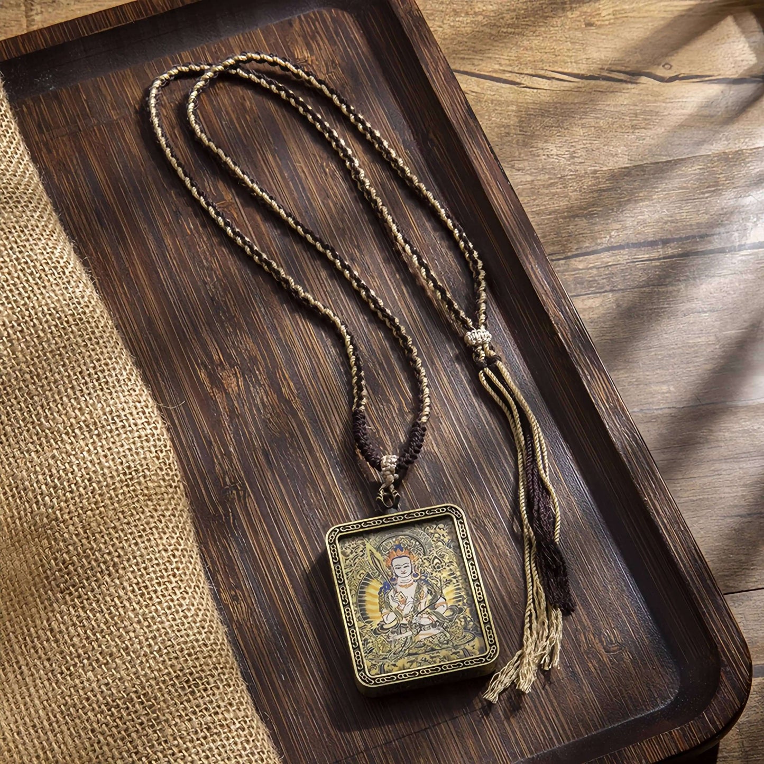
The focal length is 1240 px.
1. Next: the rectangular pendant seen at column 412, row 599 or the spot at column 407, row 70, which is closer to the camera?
the rectangular pendant seen at column 412, row 599
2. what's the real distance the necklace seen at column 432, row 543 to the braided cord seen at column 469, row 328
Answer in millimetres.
80 mm
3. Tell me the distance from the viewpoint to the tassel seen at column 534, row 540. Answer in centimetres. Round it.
39 cm
